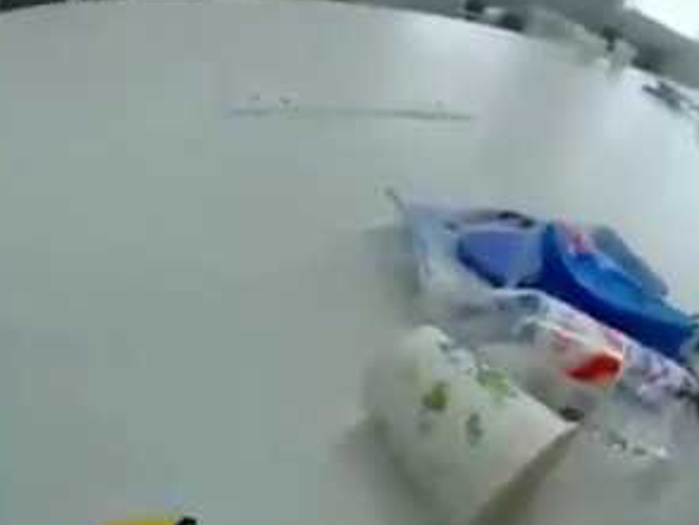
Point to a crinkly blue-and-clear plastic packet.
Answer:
[549, 263]

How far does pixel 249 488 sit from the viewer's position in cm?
20.5

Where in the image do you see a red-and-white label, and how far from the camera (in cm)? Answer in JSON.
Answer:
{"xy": [585, 363], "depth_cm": 22.9}

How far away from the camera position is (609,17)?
2.32 m

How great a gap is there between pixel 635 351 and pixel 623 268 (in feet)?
0.49

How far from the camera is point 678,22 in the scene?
6.903 feet

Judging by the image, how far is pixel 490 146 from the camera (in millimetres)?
539

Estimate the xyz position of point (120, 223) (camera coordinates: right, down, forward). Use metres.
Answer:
(-0.161, -0.030, 0.328)

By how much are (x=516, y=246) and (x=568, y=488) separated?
193mm

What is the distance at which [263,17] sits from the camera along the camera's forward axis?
0.81 m

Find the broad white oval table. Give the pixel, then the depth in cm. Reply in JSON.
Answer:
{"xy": [108, 244], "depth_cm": 30.9}

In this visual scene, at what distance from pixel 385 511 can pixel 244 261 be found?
17.9cm

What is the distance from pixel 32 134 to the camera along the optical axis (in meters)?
0.40

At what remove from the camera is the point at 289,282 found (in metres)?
0.31

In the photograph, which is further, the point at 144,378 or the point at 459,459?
the point at 144,378

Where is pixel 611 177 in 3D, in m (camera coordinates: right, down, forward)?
(0.320, -0.112, 0.561)

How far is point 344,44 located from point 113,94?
390mm

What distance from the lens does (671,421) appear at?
270mm

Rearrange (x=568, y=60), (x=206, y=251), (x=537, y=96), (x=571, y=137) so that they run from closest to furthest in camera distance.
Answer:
(x=206, y=251), (x=571, y=137), (x=537, y=96), (x=568, y=60)

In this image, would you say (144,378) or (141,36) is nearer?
(144,378)
